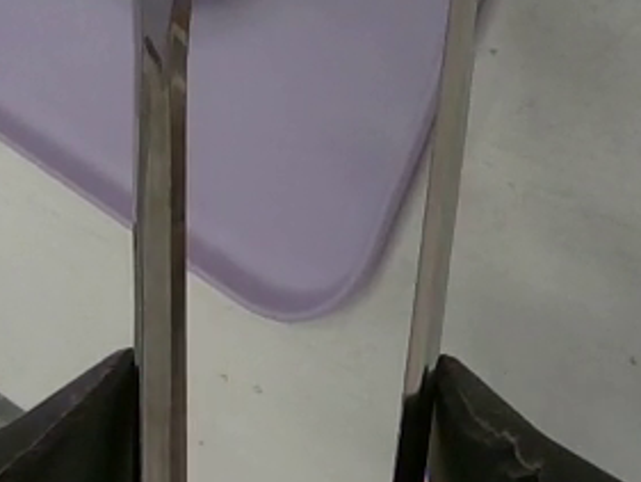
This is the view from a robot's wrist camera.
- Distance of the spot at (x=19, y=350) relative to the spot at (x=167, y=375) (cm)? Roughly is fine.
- 26 centimeters
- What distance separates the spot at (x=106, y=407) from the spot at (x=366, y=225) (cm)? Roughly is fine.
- 15 centimeters
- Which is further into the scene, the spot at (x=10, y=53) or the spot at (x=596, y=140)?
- The spot at (x=10, y=53)
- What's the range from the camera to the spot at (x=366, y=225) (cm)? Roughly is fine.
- 26 centimeters
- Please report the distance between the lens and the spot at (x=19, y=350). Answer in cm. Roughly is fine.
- 37 centimeters
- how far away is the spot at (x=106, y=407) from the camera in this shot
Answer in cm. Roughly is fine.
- 12 centimeters
